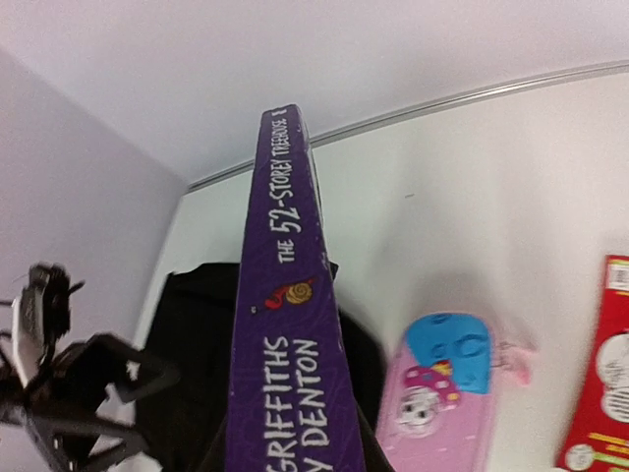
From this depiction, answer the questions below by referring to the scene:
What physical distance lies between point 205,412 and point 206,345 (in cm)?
8.9

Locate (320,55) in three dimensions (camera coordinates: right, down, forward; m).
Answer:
(0.020, -0.272, 0.461)

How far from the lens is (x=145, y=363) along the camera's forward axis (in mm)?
247

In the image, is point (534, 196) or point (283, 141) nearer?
point (283, 141)

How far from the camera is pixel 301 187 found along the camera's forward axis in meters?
0.109

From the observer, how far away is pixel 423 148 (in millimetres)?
440

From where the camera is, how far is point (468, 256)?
1.106 ft

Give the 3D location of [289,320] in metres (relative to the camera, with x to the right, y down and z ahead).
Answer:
(-0.004, 0.017, 0.067)

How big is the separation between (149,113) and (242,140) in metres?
0.214

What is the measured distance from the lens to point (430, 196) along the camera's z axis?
39.9cm

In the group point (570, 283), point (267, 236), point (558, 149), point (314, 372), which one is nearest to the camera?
point (314, 372)

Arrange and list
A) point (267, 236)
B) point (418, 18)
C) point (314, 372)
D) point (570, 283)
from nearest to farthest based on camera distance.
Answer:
point (314, 372), point (267, 236), point (570, 283), point (418, 18)

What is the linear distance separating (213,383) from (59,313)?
24.4cm

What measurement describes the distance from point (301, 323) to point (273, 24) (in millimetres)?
482

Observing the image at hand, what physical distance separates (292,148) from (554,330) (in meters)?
0.288

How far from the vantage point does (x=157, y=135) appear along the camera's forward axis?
0.705 m

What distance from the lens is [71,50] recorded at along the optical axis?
0.483m

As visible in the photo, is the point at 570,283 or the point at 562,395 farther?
the point at 570,283

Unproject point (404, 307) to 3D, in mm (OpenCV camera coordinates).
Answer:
(106, 77, 356)

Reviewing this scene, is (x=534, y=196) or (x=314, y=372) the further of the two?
(x=534, y=196)

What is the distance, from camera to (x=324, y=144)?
0.589 meters

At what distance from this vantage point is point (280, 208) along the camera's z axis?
3.95 inches

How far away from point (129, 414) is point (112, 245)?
1.243ft
